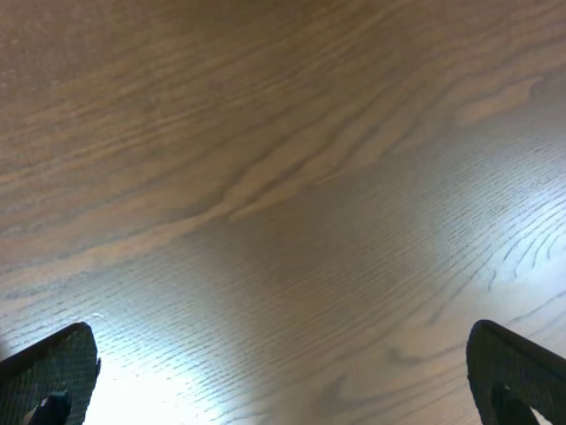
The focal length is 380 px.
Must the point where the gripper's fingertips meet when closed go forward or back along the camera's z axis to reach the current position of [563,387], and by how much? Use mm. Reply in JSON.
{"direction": "back", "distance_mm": 29}

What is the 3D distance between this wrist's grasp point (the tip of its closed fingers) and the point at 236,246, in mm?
219

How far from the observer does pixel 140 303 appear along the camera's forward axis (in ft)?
0.961

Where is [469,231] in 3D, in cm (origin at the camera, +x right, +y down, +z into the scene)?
(18.7, 1.9, 38.6)

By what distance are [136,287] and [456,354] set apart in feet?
1.081

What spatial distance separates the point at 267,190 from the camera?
31.2 cm

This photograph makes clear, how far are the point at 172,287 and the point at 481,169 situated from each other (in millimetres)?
310

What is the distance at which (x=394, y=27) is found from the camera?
12.86 inches

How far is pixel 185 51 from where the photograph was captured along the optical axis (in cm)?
27.7

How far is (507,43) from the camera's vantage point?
14.45 inches

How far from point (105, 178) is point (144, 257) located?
65 mm

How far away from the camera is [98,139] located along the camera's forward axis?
0.877 ft

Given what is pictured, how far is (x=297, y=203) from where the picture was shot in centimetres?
32.2

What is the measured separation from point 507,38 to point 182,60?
0.307m

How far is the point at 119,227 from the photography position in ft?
0.919

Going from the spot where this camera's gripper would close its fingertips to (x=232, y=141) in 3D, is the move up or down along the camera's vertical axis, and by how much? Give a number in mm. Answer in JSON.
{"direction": "up", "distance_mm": 90}

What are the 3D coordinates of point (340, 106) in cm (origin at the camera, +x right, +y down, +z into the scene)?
(4.8, -8.9, 32.1)

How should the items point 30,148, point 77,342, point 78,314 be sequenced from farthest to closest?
point 78,314, point 30,148, point 77,342

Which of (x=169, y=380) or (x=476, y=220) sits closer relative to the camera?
(x=169, y=380)

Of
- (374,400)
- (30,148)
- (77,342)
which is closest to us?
(77,342)

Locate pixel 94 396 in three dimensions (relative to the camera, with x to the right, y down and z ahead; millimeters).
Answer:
(-146, 142, 292)

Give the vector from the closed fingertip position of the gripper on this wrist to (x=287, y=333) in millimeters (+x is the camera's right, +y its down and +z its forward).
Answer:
(5, 72, 242)

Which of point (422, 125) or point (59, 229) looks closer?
point (59, 229)

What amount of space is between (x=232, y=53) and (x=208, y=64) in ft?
0.068

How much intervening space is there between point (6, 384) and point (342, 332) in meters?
0.318

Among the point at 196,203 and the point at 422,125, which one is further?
the point at 422,125

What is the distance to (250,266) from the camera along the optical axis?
31.7 cm
